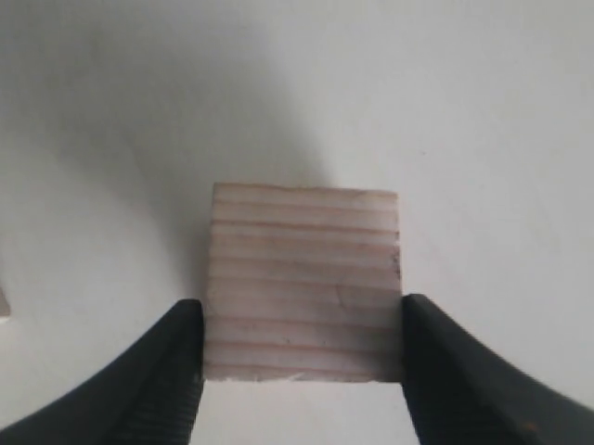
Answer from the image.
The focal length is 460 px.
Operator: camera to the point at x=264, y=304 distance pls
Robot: about 11.0 cm
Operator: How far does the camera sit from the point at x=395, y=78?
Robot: about 18.9 cm
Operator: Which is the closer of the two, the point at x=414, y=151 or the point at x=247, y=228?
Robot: the point at x=247, y=228
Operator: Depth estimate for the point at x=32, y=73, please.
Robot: about 16.7 cm
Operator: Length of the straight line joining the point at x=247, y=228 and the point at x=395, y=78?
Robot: about 10.9 cm
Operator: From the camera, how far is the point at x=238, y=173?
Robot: about 16.9 cm
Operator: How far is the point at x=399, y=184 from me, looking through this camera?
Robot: about 17.8 cm
